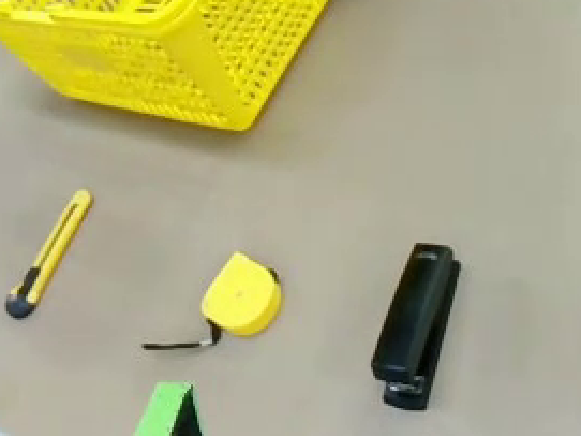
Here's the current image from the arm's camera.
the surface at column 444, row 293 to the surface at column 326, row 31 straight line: 0.347 meters
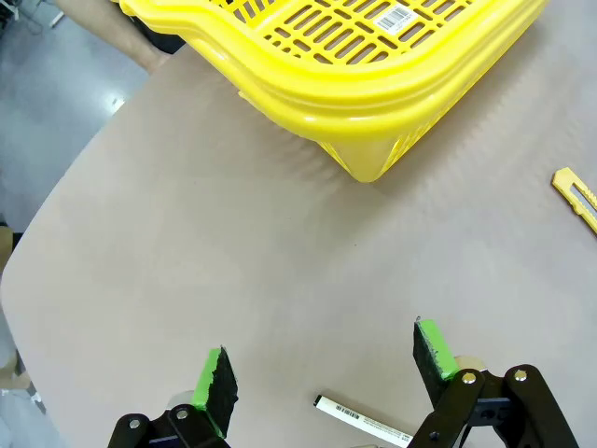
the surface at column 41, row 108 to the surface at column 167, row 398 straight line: 2.232 meters
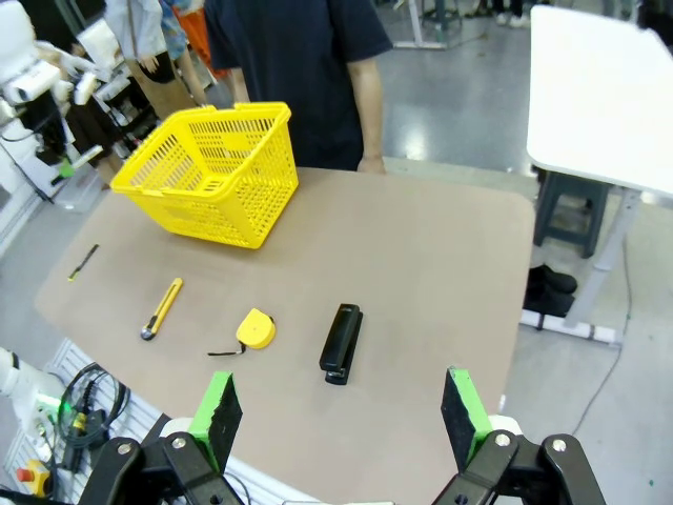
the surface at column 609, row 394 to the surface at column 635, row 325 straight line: 0.336 meters
